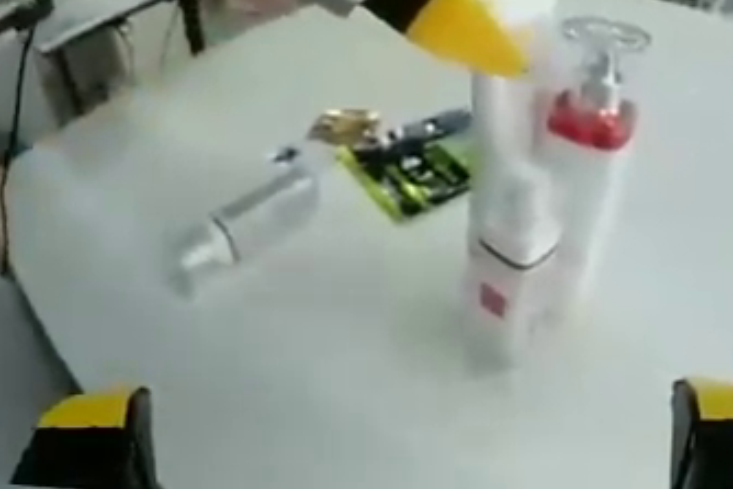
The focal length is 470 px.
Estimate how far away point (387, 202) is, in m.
0.360
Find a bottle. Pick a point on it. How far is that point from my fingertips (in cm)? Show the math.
Where the fingertips would meet: at (448, 377), depth ≈ 12.8 cm
Bottle: at (519, 237), depth ≈ 18.7 cm
Ahead = object depth - fingertip depth = 18.7 - 12.8 = 5.9 cm
Right of the fingertips ≈ 3.3 cm
Down from the fingertips ≈ -3.5 cm
Distance = √(ahead² + right² + down²) = √(5.9² + 3.3² + (-3.5)²) = 7.6 cm
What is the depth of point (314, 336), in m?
0.263
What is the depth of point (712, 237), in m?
0.305
